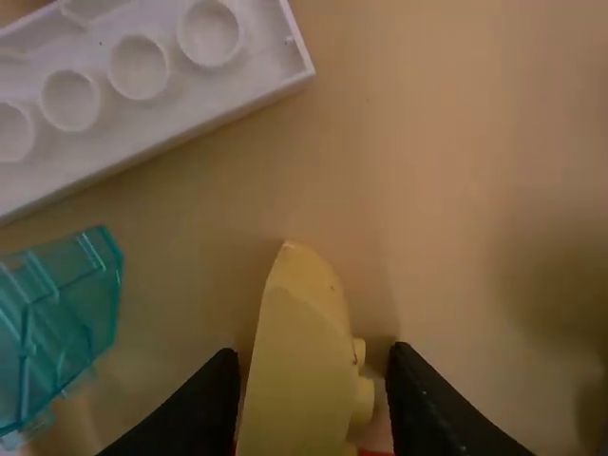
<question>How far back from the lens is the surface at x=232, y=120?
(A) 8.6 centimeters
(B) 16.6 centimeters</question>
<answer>(A)</answer>
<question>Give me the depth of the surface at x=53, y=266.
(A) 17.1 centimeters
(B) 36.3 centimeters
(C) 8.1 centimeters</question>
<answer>(C)</answer>
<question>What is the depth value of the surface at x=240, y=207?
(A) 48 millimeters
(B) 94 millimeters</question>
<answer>(B)</answer>
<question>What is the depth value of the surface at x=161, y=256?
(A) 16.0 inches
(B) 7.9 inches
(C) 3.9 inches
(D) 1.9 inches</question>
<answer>(C)</answer>
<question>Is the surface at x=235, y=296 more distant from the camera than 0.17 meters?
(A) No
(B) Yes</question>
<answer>(A)</answer>
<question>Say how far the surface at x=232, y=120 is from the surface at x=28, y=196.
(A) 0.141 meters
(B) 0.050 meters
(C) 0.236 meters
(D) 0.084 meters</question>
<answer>(B)</answer>
